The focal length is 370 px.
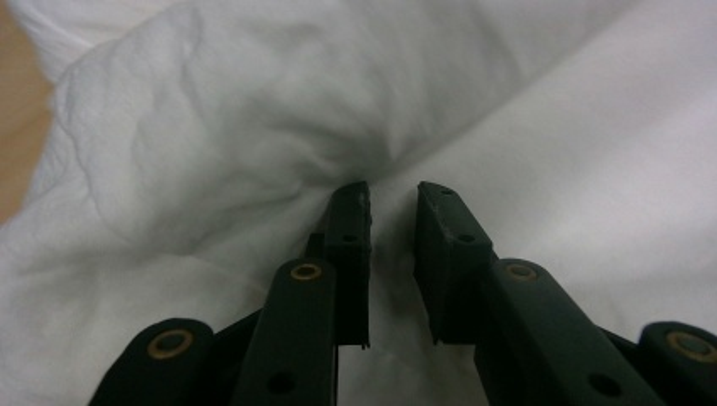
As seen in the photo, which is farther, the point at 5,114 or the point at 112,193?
the point at 5,114

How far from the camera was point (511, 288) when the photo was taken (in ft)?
0.22

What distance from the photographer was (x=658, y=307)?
9.1 cm

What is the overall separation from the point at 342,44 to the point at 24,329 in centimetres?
14.3

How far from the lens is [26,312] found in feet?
0.40

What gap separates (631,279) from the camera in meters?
0.09

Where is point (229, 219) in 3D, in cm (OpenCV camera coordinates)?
(-4.4, 0.5, 12.4)

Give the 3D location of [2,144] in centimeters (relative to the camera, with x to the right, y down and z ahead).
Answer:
(-17.1, -2.8, 17.5)

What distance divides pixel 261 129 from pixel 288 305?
75 mm

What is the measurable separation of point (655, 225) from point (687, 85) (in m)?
0.05

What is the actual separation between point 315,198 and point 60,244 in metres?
0.09

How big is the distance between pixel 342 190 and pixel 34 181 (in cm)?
14.3

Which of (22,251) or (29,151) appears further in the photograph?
(29,151)

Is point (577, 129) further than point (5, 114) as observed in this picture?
No

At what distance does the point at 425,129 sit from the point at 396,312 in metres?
0.06

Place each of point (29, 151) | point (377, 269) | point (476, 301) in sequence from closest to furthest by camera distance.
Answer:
point (476, 301)
point (377, 269)
point (29, 151)

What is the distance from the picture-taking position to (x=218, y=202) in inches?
4.83

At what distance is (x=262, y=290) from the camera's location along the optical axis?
122mm

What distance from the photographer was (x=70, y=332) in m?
0.12

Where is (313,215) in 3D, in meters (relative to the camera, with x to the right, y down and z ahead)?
(-0.016, 0.004, 0.127)

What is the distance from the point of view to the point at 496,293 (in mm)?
68

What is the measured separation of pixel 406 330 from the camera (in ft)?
0.33

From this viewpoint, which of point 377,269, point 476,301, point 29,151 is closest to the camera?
point 476,301
